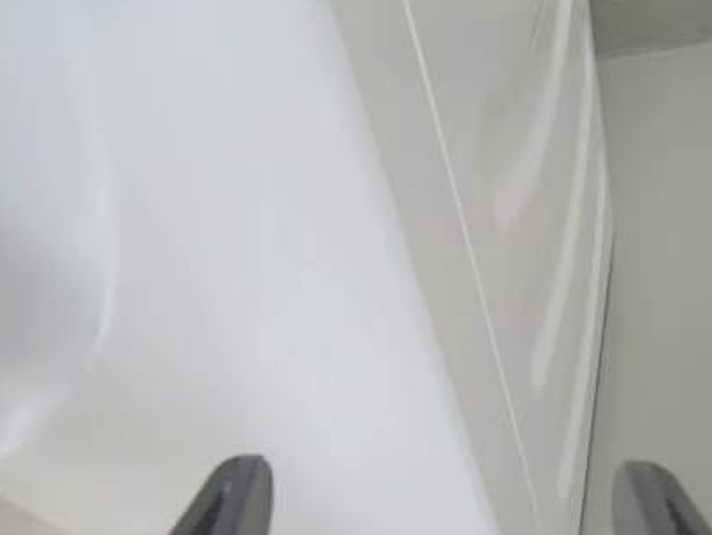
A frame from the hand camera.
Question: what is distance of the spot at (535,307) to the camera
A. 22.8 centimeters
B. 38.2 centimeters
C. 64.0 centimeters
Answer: B.

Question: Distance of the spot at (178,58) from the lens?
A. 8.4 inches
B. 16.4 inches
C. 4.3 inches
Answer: A.

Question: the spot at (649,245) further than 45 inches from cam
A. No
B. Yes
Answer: A.

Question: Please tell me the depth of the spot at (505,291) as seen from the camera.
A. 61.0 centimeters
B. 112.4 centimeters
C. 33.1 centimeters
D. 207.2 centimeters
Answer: C.

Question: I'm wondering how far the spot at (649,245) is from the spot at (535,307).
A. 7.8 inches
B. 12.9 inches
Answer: B.

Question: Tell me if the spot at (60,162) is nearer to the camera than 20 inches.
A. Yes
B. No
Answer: A.

